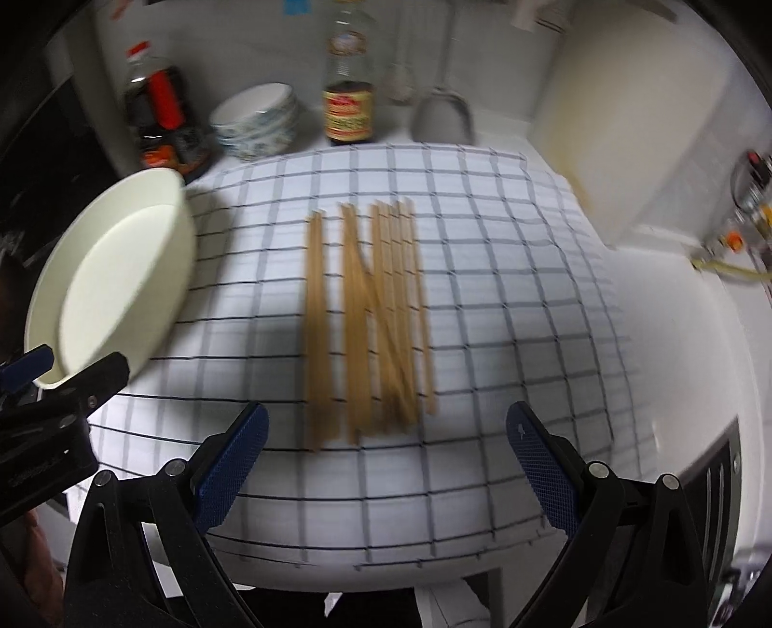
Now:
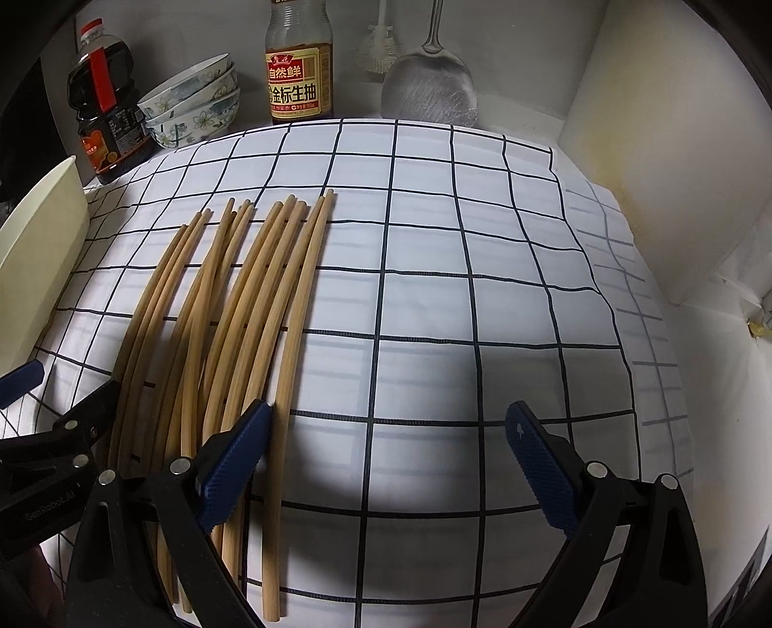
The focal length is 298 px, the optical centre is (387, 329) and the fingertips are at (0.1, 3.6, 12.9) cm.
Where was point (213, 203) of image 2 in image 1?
[320, 204]
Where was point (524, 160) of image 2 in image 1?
[507, 166]
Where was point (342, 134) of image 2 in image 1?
[395, 156]
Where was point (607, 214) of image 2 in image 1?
[563, 196]
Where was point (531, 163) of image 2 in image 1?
[512, 167]
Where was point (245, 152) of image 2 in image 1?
[325, 167]
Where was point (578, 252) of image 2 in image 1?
[546, 225]
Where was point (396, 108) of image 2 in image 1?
[422, 132]
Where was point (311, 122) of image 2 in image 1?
[369, 146]
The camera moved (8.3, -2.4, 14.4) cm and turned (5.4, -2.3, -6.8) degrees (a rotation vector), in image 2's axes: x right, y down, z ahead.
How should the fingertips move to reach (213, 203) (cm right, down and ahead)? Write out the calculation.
In image 1: (320, 204)
Lens distortion: too large to triangulate
Depth ≈ 18.4 cm
Right of the camera ≈ -13.2 cm
Down from the camera ≈ -9.6 cm
From the fingertips = (right, down, depth) − fingertips = (-13.2, -9.6, 18.4) − (0.1, 3.6, 12.9) = (-13.3, -13.2, 5.5) cm
Is that point where the fingertips would close? no
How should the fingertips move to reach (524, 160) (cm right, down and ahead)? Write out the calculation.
In image 1: (507, 166)
Lens distortion: too large to triangulate
Depth ≈ 20.8 cm
Right of the camera ≈ 11.8 cm
Down from the camera ≈ -14.7 cm
From the fingertips = (right, down, depth) − fingertips = (11.8, -14.7, 20.8) − (0.1, 3.6, 12.9) = (11.7, -18.3, 7.9) cm
Is that point where the fingertips would close? no
